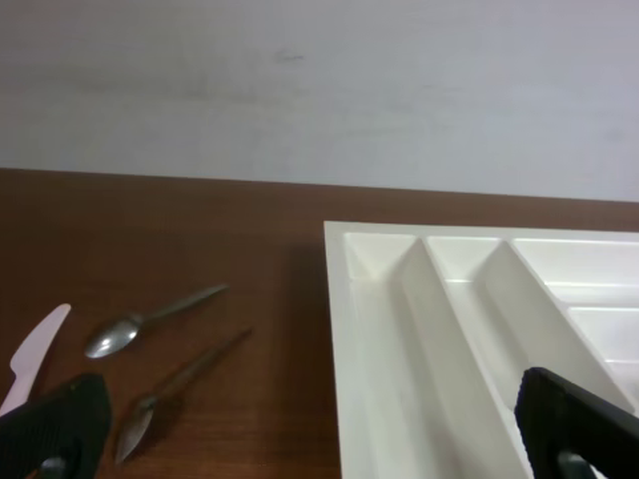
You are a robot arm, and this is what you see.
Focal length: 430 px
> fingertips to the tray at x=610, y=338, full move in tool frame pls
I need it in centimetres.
right: 23.6 centimetres, down: 15.1 centimetres and forward: 20.5 centimetres
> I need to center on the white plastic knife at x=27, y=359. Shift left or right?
left
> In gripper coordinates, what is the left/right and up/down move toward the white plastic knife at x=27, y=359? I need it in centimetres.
left: 21.3 centimetres and down: 14.5 centimetres
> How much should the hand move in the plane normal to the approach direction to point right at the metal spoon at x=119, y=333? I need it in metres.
left: 0.150 metres and down: 0.135 metres
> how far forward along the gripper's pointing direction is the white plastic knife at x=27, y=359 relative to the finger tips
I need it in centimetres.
17.2 centimetres
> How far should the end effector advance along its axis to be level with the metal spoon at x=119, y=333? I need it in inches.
7.5 inches
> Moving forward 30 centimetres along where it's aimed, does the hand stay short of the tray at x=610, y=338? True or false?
false
